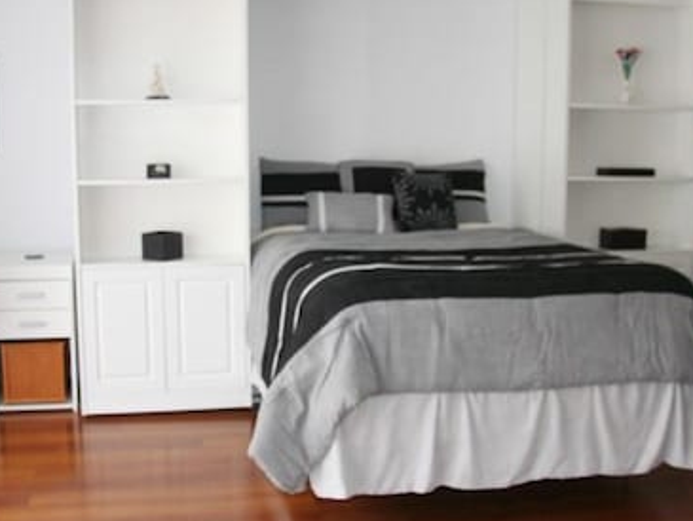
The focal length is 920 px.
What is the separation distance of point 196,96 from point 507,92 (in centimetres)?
179

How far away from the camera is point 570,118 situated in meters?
5.25

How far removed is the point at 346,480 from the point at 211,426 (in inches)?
55.8

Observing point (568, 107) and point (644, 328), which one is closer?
point (644, 328)

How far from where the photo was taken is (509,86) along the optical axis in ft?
17.3

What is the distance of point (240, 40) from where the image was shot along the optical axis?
4.41 m

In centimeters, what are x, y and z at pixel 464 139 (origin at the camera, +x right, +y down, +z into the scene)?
(67, -69, 525)

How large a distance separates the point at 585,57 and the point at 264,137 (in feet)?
6.14

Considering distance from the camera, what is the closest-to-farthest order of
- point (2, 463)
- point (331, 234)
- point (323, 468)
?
point (323, 468) < point (2, 463) < point (331, 234)

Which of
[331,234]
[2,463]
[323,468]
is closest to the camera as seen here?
[323,468]

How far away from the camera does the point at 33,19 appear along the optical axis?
185 inches

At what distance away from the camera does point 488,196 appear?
210 inches

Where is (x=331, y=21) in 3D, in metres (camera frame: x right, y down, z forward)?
(-0.08, -1.30, 4.99)

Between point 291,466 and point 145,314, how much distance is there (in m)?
1.66

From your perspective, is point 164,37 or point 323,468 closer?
point 323,468

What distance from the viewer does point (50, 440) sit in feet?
13.5

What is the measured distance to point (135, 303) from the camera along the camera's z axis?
174 inches

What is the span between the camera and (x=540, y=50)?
5.07 meters

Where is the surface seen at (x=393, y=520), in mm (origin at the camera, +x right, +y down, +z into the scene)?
(168, 918, 3274)

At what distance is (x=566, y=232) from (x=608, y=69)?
0.96 m

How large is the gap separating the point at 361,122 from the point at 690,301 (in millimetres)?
2299

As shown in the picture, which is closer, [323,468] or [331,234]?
[323,468]

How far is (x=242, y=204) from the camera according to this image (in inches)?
181
